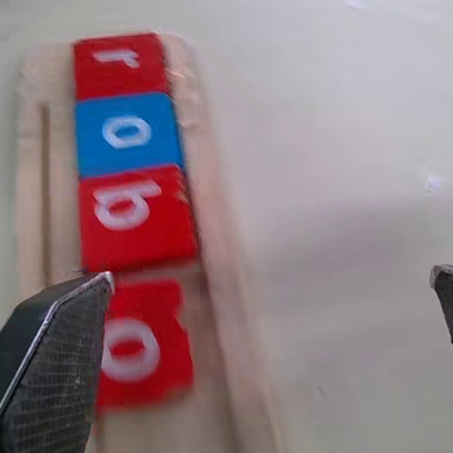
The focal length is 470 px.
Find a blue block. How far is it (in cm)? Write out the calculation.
Location: (125, 133)
Endpoints: (78, 139), (177, 129)
Apparent size = √((177 - 78)² + (139 - 129)²) = 100 px
Actual size ≈ 3.0 cm
Distance = focal length × actual size / apparent size = 470 × 3.0 / 100 = 14.1 cm
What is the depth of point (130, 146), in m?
0.14
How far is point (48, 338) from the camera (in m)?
0.07
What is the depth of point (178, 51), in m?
0.17
